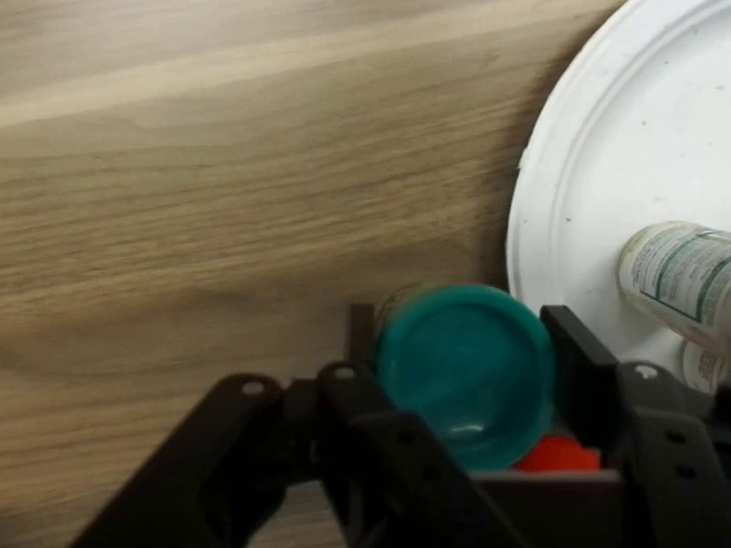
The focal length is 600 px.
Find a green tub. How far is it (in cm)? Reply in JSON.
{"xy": [466, 382], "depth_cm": 16.2}
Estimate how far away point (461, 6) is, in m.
0.223
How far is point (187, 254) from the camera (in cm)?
24.0
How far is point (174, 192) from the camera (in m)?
0.234
